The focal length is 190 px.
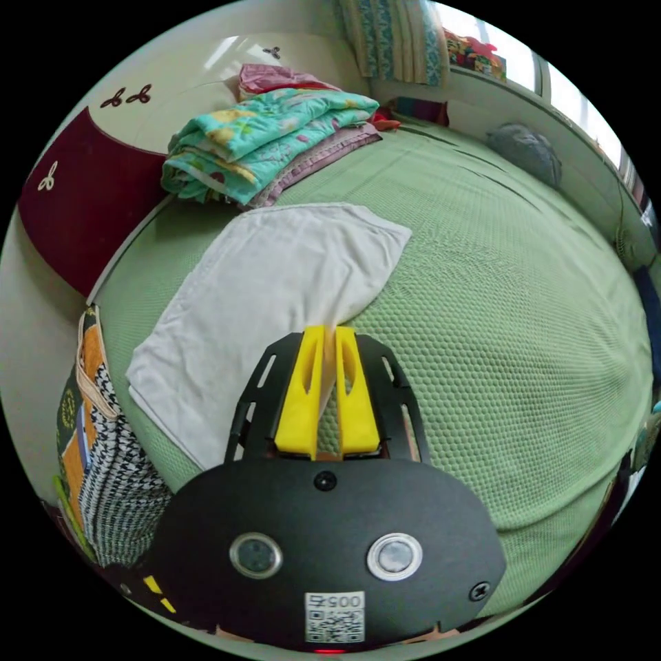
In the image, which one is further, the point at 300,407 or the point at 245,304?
the point at 245,304

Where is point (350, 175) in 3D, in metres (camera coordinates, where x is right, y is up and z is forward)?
(0.040, 0.288, 0.281)

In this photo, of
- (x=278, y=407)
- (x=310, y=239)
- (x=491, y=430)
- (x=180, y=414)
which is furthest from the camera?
(x=310, y=239)

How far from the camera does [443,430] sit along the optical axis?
11.7 centimetres

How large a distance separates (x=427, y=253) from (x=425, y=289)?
0.057 m

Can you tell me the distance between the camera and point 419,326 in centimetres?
14.6

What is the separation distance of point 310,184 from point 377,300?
0.278 metres

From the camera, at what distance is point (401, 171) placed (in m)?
0.277

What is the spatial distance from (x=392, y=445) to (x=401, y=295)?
5.25 inches

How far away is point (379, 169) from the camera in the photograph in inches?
11.22

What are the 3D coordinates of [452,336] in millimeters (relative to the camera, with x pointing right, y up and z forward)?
(100, -2, 139)

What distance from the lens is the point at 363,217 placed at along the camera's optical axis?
0.222 meters

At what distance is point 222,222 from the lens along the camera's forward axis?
27.0cm

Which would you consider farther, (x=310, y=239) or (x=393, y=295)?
(x=310, y=239)

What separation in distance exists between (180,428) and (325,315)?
200 millimetres

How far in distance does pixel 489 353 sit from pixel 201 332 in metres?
0.289

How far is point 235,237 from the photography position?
245 millimetres

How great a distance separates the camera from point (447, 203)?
8.75 inches

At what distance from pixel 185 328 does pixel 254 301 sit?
4.01 inches

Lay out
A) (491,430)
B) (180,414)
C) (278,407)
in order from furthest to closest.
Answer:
(180,414), (491,430), (278,407)

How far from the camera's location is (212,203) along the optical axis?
0.996ft

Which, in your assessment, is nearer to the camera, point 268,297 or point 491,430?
point 491,430

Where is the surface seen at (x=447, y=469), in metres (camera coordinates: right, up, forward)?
(0.092, -0.105, 0.109)
